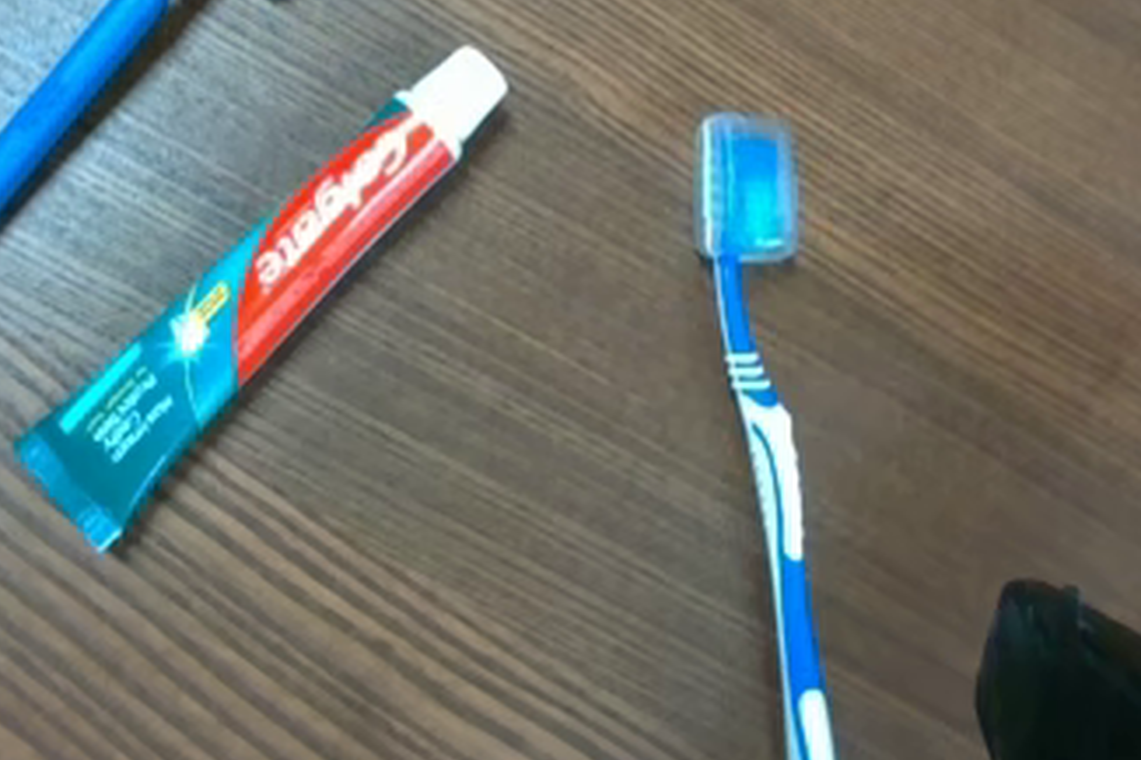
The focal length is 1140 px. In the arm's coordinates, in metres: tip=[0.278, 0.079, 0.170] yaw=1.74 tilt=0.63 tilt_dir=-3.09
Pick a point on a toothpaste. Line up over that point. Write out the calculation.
Toothpaste: pixel (257, 302)
Where the gripper would land: (370, 499)
Error right in the image ~ -0.028 m
Error up in the image ~ 0.045 m
Image right, in the arm's axes = (cos(yaw), sin(yaw)) = (cos(1.74), sin(1.74)) = (-0.168, 0.986)
Image up, in the arm's axes = (-sin(yaw), cos(yaw)) = (-0.986, -0.168)
Move = error right * image right + error up * image up = -0.028 * (-0.168, 0.986) + 0.045 * (-0.986, -0.168) = (-0.040, -0.035) m
New position = tip + move = (0.278, 0.079) + (-0.040, -0.035) = (0.238, 0.044) m
Length of the move = sqrt((-0.040)**2 + (-0.035)**2) = 0.053 m
Lined up before moving (within 0.02 m)? 0.053 >= 0.02, so no
